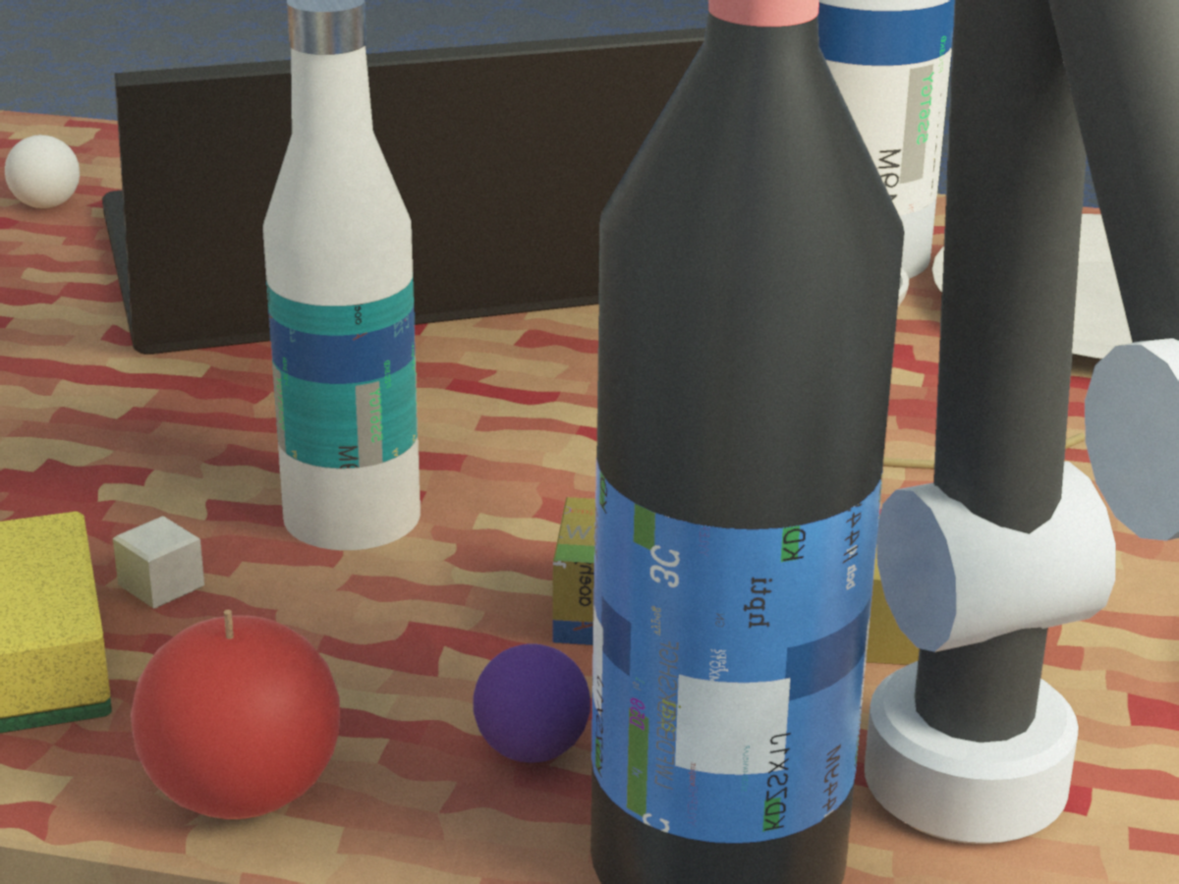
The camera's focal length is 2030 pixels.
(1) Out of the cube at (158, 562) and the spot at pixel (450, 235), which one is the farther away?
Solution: the spot at pixel (450, 235)
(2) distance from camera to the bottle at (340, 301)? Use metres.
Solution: approx. 0.81 meters
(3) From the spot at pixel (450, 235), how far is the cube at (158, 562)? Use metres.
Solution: approx. 0.27 meters
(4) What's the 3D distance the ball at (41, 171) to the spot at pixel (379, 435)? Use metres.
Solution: approx. 0.43 meters
